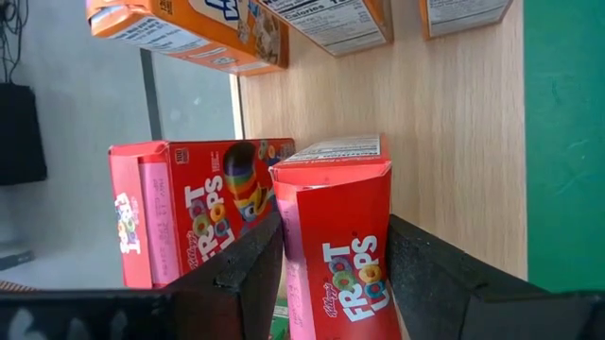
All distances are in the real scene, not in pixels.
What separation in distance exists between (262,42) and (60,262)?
7.908 feet

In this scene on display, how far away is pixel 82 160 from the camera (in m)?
1.725

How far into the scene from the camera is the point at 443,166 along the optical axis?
0.197 meters

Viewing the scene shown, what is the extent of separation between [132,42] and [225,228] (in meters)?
0.103

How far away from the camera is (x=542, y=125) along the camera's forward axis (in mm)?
206

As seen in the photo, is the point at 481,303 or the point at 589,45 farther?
the point at 589,45

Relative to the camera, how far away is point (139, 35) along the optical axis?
0.467 feet

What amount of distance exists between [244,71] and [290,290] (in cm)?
17.3

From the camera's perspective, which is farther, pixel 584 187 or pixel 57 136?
pixel 57 136

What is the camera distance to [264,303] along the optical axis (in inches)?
3.07

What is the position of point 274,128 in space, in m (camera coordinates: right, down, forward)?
(-0.024, -0.035, 0.242)

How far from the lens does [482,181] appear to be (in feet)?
0.620

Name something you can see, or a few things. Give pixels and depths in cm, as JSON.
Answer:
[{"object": "glossy red cereal box", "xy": [336, 237], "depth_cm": 9.3}]

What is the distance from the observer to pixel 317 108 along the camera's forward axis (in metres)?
0.226

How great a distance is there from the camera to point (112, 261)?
171.8 centimetres

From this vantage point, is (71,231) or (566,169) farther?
(71,231)

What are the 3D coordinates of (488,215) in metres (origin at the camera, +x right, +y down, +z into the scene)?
(0.115, 0.027, 0.190)

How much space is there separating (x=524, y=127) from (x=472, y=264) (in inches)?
5.92
